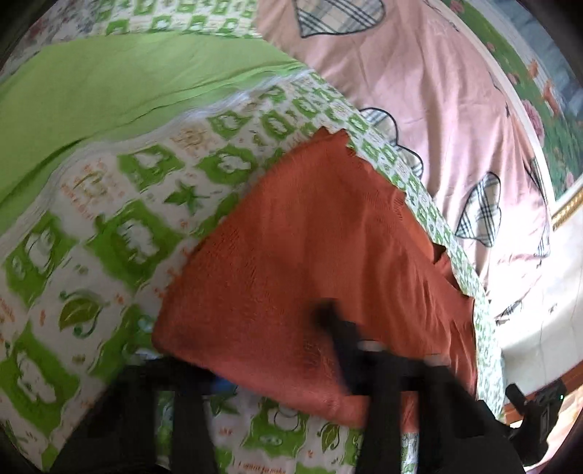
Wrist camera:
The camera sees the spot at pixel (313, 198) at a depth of 6.8 in.
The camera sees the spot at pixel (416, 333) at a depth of 6.9 in.
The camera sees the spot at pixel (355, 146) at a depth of 12.3 in.
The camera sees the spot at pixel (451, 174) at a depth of 15.3 in.
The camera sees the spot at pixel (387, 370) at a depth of 2.5 in.
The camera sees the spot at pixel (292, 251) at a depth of 5.4 in.
